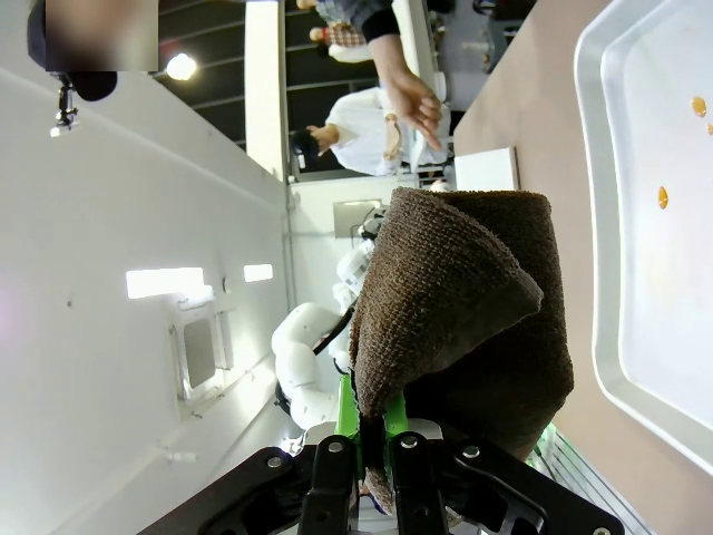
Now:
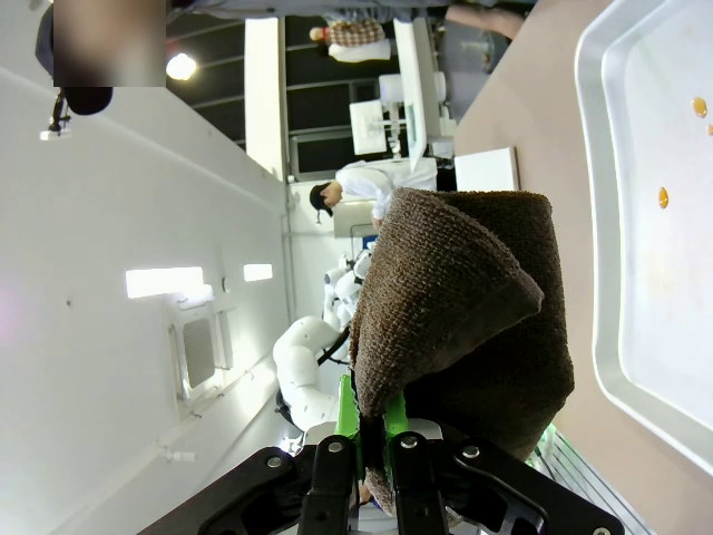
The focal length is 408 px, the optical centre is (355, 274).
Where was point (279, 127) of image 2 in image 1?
[279, 128]
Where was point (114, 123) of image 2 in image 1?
[114, 123]
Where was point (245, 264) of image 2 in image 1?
[246, 265]
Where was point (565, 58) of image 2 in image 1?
[564, 58]
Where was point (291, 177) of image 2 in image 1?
[291, 178]
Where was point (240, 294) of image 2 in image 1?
[240, 295]
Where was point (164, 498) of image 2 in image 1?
[164, 499]
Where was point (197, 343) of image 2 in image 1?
[198, 344]
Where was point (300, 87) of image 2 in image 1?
[300, 87]
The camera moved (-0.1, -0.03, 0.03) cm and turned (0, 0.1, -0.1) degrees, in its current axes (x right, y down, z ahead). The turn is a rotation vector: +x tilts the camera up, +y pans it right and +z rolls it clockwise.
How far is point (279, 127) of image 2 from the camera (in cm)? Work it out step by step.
Same point in image 1: (279, 128)
Lens distortion: too large to triangulate
Depth ≈ 598.9 cm
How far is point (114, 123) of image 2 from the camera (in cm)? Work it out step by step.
Same point in image 1: (114, 123)
Lens distortion: too large to triangulate
Depth ≈ 212.5 cm
